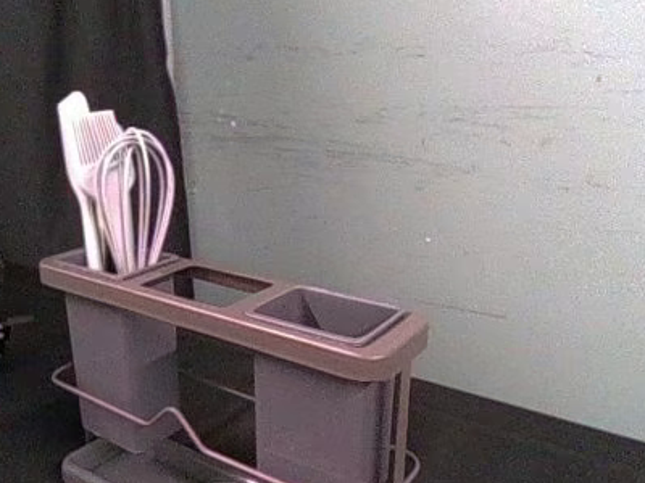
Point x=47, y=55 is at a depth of 89.6 cm.
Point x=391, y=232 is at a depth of 89.1 cm.
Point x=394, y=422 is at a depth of 30.2 cm.
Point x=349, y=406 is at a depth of 28.8 cm.
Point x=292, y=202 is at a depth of 96.1 cm.
